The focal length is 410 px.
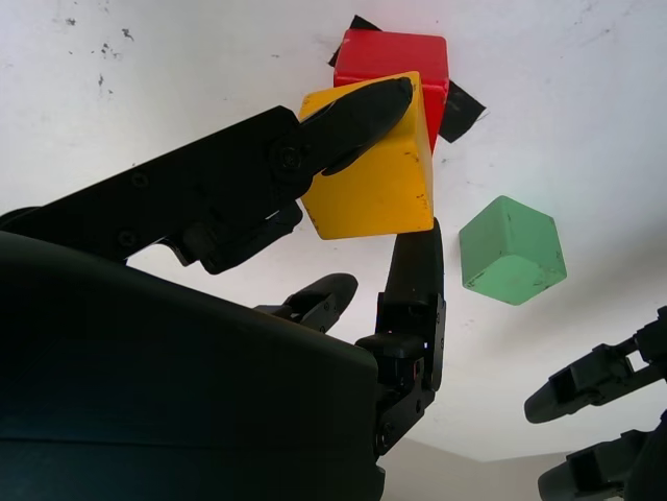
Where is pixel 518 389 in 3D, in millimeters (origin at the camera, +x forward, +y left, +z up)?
(535, -231, -182)

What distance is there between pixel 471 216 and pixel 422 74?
14.2 centimetres

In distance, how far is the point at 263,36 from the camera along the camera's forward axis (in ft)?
0.678

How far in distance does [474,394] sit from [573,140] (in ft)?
1.417

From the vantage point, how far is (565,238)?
29.4cm

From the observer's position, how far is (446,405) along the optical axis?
0.621 meters

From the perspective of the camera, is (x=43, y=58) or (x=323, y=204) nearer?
(x=323, y=204)

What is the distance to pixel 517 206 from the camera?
0.268 metres

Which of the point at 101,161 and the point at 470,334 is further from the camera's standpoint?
the point at 470,334

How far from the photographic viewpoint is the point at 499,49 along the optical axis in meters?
0.196

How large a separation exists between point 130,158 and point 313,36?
6.53 inches

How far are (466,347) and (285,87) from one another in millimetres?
345

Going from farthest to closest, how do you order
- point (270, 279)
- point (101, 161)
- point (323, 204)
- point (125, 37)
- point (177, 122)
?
1. point (270, 279)
2. point (101, 161)
3. point (177, 122)
4. point (125, 37)
5. point (323, 204)

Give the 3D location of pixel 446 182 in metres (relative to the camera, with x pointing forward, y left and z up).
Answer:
(0.267, -0.068, 0.045)

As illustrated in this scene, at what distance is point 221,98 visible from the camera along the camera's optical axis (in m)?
0.240

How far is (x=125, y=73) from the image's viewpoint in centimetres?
23.5

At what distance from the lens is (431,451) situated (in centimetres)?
85.6

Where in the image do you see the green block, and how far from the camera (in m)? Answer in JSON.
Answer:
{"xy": [510, 251], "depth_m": 0.242}
